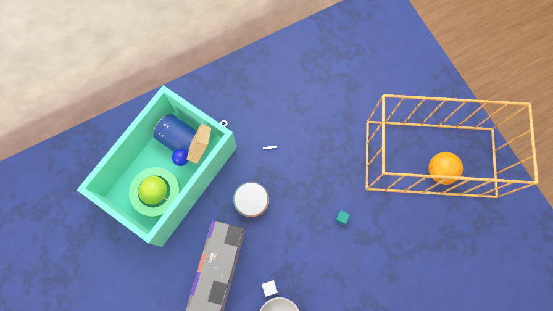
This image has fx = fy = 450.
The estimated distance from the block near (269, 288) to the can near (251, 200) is 20 cm.
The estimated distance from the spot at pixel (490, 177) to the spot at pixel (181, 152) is 75 cm.
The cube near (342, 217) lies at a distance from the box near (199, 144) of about 38 cm.
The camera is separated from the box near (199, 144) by 97 cm.
